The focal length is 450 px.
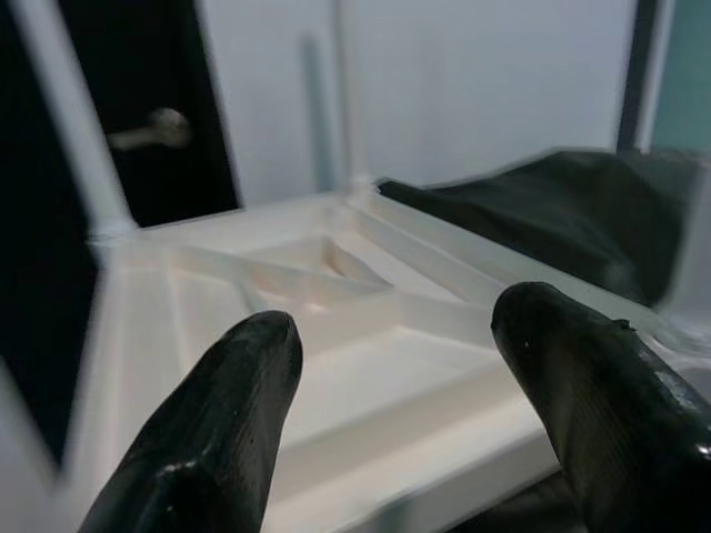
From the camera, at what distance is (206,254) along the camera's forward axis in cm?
52.1

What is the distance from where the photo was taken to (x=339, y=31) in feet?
2.04

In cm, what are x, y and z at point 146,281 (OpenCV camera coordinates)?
(-23.2, 1.7, 47.4)

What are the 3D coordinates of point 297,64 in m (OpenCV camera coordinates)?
(-0.109, -0.327, 0.729)

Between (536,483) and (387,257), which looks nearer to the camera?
(536,483)

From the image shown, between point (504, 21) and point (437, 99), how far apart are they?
177 mm

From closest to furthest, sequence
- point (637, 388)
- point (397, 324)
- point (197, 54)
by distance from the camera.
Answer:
point (637, 388) → point (397, 324) → point (197, 54)

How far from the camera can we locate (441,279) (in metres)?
0.43

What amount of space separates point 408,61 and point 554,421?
2.574ft

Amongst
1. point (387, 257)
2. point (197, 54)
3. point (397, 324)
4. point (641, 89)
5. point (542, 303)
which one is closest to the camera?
point (542, 303)

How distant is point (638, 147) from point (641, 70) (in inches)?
6.16

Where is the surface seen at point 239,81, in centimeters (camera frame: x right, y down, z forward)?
(-20.0, -29.4, 71.5)

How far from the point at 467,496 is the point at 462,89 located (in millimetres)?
733

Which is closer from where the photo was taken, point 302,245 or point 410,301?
point 410,301

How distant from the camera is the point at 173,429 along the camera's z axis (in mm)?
61

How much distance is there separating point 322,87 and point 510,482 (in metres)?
0.67

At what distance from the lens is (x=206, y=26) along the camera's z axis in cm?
67.2

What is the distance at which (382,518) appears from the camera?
8.27 inches

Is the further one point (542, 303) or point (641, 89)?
point (641, 89)

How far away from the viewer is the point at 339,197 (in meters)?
0.70

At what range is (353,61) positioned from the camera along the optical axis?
632mm

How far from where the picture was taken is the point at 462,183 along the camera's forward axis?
73.6cm

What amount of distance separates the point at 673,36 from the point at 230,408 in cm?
116.3
